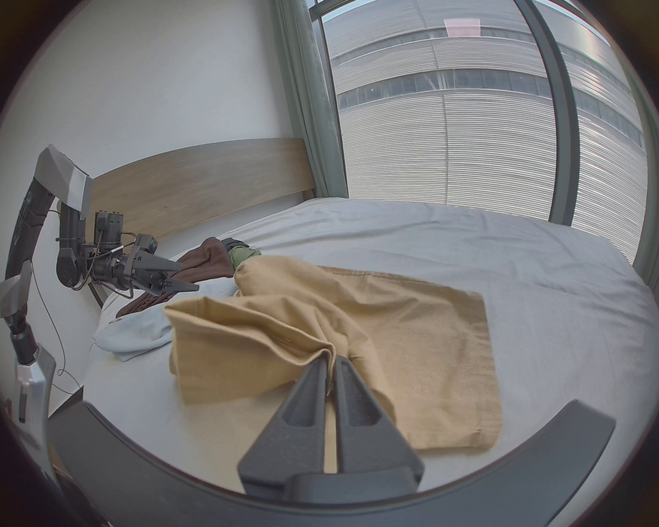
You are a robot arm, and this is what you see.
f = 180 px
Q1. Let me know how far beyond pixel (339,278) pixel (392,227) sits along the viewing direction.
A. 9 inches
B. 4 inches
A1. A.

Q2. Measure how far pixel (303,179) and pixel (263,128) are from each other.
A. 18 inches
B. 31 inches
A2. A.

Q3. From the camera's point of view, is pixel (470,332) or pixel (303,179) farther away?
A. pixel (303,179)
B. pixel (470,332)
A3. A.

Q4. Order pixel (421,145) and pixel (263,128) by distance to the camera: which is closest?
A. pixel (421,145)
B. pixel (263,128)
A4. A.

Q5. What is the Euclidean distance between pixel (365,188) and pixel (339,278)?
A. 9 inches
B. 40 inches
C. 19 inches
A5. B.

Q6. What's the depth of pixel (365,188) in this frame?
A. 149 inches
B. 67 inches
C. 100 inches
D. 45 inches
A6. D.

Q7. how far away is pixel (470,332) from pixel (392,227)
A. 29 inches
B. 9 inches
C. 16 inches
A7. C.

